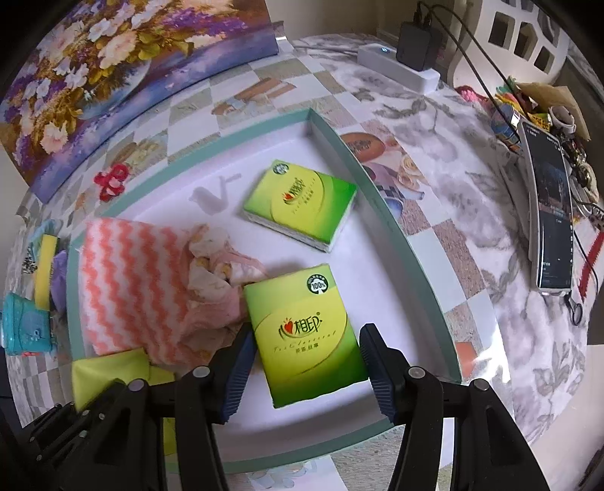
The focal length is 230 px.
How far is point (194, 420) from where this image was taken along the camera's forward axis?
52mm

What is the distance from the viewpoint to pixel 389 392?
0.07 metres

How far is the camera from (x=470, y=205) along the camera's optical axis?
160 millimetres

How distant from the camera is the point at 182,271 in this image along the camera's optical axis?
0.453ft

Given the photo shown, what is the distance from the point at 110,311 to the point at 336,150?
20.4 centimetres

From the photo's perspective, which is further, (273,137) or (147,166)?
(147,166)

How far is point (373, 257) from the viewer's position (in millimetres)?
153

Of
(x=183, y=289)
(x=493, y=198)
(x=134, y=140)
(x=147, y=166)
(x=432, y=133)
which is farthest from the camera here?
(x=134, y=140)

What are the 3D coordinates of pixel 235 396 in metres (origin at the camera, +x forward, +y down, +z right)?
(0.077, 0.050, -0.027)

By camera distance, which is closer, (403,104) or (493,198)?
(493,198)

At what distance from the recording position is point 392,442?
117mm

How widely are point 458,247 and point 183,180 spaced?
239 mm

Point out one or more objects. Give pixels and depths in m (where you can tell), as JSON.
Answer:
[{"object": "crumpled pink cloth", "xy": [218, 287], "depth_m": 0.126}, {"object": "pink-and-white zigzag towel", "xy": [127, 279], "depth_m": 0.123}, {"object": "floral painting", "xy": [114, 64]}, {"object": "green tissue pack", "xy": [302, 204], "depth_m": 0.141}]

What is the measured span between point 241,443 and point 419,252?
18.8cm

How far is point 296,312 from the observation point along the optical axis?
109 mm

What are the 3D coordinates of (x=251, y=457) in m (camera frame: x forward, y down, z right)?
(0.115, 0.130, -0.037)

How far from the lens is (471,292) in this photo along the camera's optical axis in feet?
0.46

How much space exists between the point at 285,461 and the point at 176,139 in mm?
318
